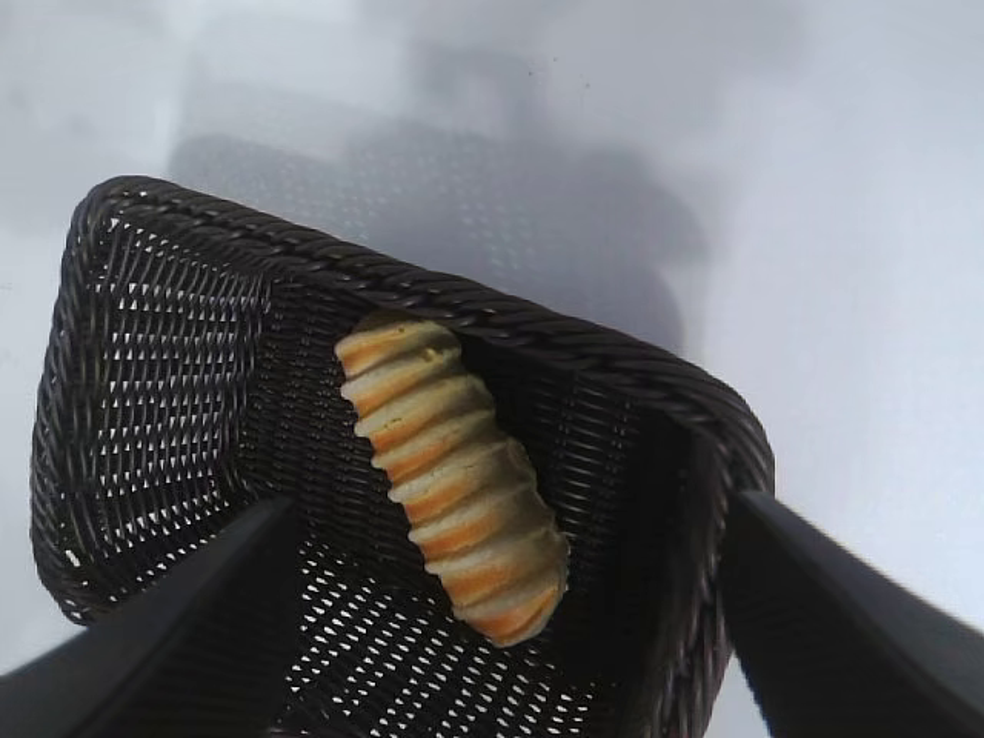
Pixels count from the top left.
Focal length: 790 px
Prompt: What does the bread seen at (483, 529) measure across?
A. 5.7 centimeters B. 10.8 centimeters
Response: A.

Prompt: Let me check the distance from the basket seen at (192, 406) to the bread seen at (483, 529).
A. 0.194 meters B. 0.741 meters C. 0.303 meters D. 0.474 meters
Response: A.

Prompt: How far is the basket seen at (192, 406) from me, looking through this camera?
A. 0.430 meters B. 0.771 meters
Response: A.

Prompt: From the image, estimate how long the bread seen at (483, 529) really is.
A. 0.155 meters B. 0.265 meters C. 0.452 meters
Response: A.

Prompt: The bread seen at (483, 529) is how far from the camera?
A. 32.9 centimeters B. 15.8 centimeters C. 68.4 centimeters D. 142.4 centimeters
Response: A.

